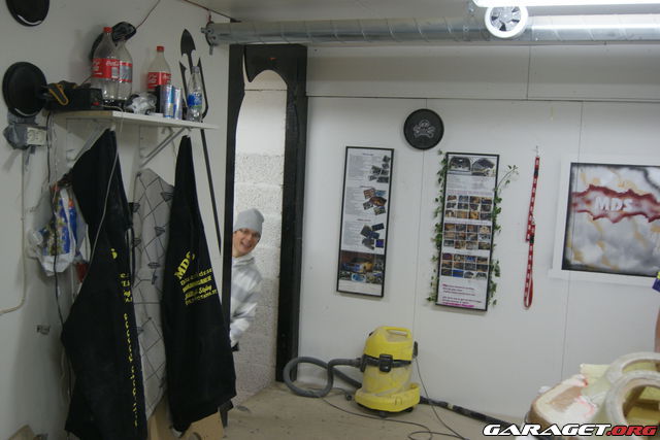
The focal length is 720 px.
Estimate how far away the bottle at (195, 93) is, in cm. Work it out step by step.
Endpoints: (194, 65), (196, 121)
True size ~ 23.7 cm
Apparent size = sqrt((196 - 194)**2 + (121 - 65)**2) = 56 px
Distance from the camera = focal length * true size / apparent size = 720 * 23.7 / 56 = 304.7 cm
